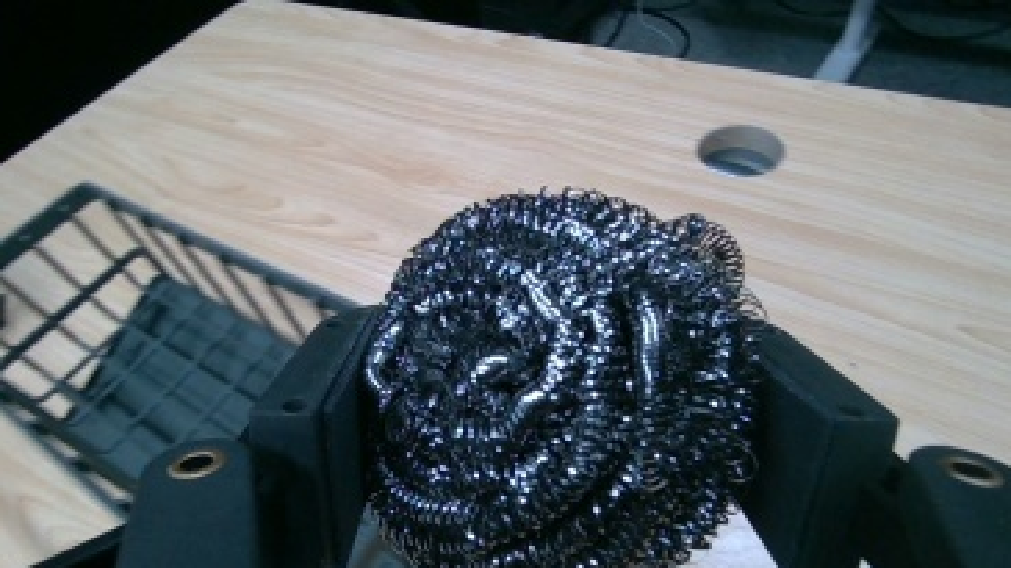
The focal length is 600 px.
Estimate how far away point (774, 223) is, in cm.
32.3
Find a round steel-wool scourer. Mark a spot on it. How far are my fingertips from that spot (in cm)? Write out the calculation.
Where the fingertips would meet: at (542, 367), depth ≈ 11.2 cm
Round steel-wool scourer: at (563, 356), depth ≈ 7.8 cm
Forward = object depth - fingertip depth = 7.8 - 11.2 = -3.4 cm
Right of the fingertips ≈ 0.0 cm
Down from the fingertips ≈ -0.3 cm
Distance = √(forward² + right² + down²) = √((-3.4)² + 0.0² + (-0.3)²) = 3.4 cm
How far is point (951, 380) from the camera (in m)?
0.254
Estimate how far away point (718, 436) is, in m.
0.079
